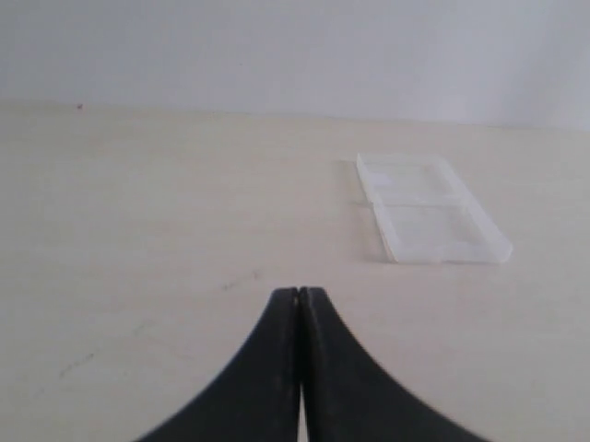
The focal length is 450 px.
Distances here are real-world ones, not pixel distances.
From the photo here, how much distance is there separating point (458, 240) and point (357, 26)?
1.072 feet

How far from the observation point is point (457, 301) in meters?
0.38

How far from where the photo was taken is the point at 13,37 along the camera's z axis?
0.60 metres

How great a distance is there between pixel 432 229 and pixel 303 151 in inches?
8.00

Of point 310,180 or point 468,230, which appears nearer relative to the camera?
point 468,230

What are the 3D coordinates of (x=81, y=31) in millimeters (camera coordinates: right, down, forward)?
(-275, -220, 597)

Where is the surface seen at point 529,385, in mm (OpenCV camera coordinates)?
(166, 130, 321)

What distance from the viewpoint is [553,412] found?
0.30m

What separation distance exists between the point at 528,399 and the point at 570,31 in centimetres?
53.3

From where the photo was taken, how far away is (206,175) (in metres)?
0.52

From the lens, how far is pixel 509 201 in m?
0.52

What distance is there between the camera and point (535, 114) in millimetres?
698

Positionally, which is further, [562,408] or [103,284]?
[103,284]

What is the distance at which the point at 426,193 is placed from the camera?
52.3cm

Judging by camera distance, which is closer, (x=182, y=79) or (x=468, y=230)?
(x=468, y=230)

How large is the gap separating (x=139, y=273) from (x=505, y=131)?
1.870 feet

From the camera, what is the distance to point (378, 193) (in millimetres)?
514

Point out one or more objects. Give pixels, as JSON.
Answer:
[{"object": "clear case", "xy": [430, 221]}]
